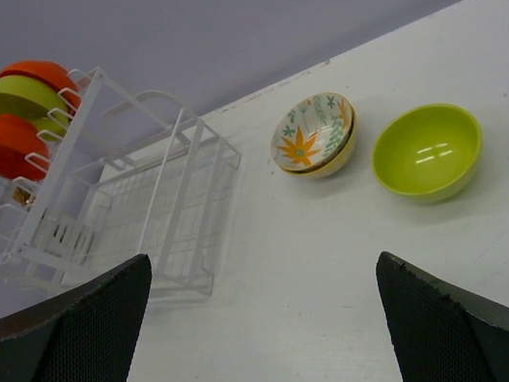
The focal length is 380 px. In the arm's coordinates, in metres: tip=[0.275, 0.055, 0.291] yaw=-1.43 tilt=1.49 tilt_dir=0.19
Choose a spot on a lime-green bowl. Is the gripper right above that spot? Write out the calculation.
Lime-green bowl: at (428, 151)
Where the gripper would land: (451, 370)
Offset right in the picture: about 0.039 m (as if seen from straight overhead; perspective puts the point's pixel left of the landing spot)
Offset up in the picture: about 0.221 m
Picture right, in the arm's axes = (cos(yaw), sin(yaw)) = (cos(-1.43), sin(-1.43)) = (0.140, -0.990)
Picture up, in the arm's axes = (-sin(yaw), cos(yaw)) = (0.990, 0.140)
Move = offset right * picture right + offset up * picture up = 0.039 * (0.140, -0.990) + 0.221 * (0.990, 0.140) = (0.224, -0.008) m
Goal = tip + move = (0.275, 0.055) + (0.224, -0.008) = (0.499, 0.047) m
Distance to move = sqrt(0.224^2 + (-0.008)^2) = 0.224 m
Lined up (within 0.02 m)? 0.224 >= 0.02, so no
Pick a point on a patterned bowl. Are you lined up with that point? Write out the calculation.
Patterned bowl: at (312, 133)
Where the gripper would land: (451, 370)
Offset right in the picture: about -0.098 m
Offset up in the picture: about 0.323 m
Picture right, in the arm's axes = (cos(yaw), sin(yaw)) = (cos(-1.43), sin(-1.43)) = (0.140, -0.990)
Picture up, in the arm's axes = (-sin(yaw), cos(yaw)) = (0.990, 0.140)
Move = offset right * picture right + offset up * picture up = -0.098 * (0.140, -0.990) + 0.323 * (0.990, 0.140) = (0.306, 0.142) m
Goal = tip + move = (0.275, 0.055) + (0.306, 0.142) = (0.581, 0.197) m
Distance to move = sqrt(0.306^2 + 0.142^2) = 0.337 m
Lined up (within 0.02 m)? 0.337 >= 0.02, so no
